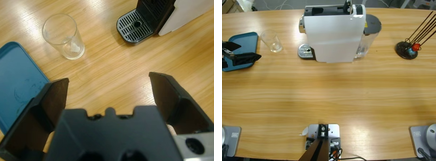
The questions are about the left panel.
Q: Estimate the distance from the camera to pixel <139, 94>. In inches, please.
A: The camera is 10.5 inches from pixel <139, 94>.
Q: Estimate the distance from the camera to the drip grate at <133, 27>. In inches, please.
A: The camera is 10.9 inches from the drip grate at <133, 27>.
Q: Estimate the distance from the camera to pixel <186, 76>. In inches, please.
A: The camera is 10.7 inches from pixel <186, 76>.
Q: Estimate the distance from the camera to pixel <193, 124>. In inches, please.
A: The camera is 2.6 inches from pixel <193, 124>.
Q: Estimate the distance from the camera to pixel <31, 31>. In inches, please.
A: The camera is 12.3 inches from pixel <31, 31>.
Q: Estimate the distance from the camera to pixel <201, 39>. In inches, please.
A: The camera is 11.4 inches from pixel <201, 39>.
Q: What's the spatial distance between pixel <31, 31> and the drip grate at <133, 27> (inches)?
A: Around 11.4 inches, point to point.
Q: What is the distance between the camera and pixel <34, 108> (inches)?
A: Somewhere near 2.7 inches.
